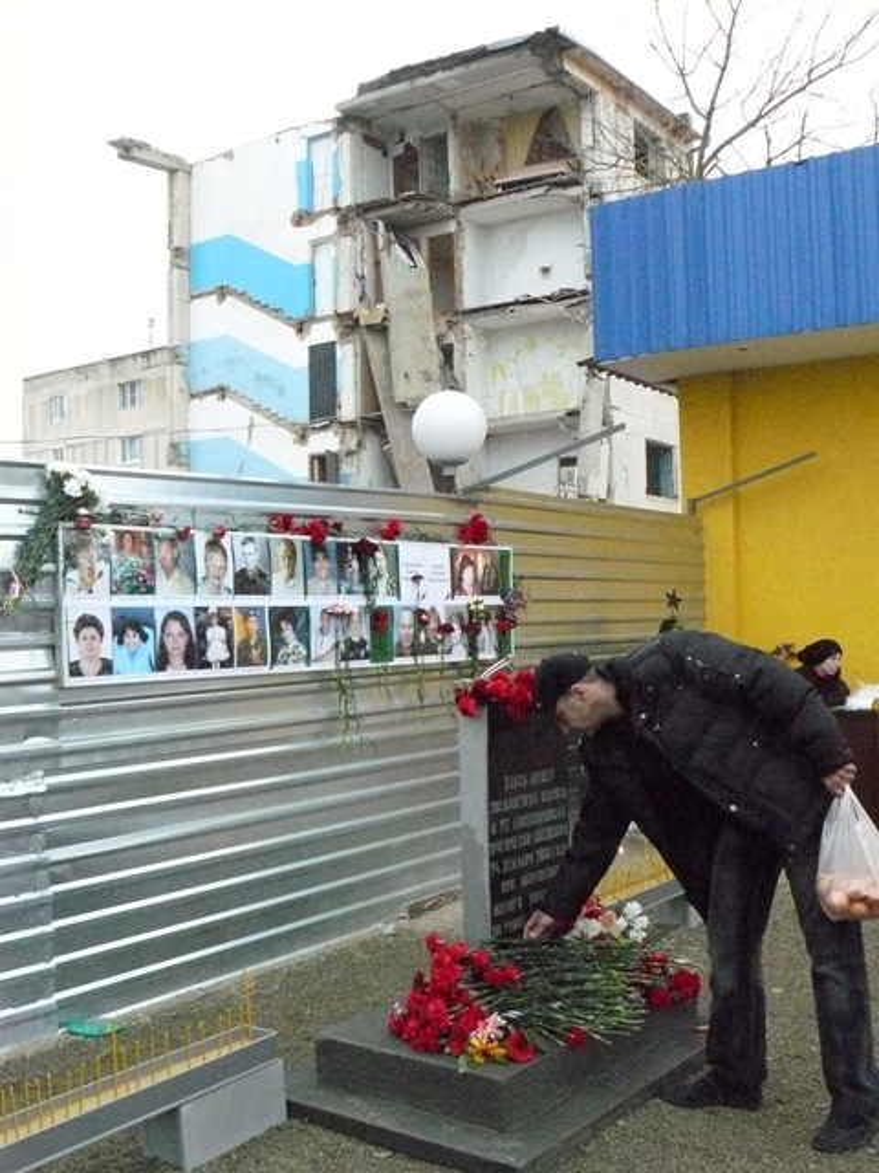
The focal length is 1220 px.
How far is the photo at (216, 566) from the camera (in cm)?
496.6
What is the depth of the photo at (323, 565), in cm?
544.1
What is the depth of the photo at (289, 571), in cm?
528.1
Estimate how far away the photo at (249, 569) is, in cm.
512.2
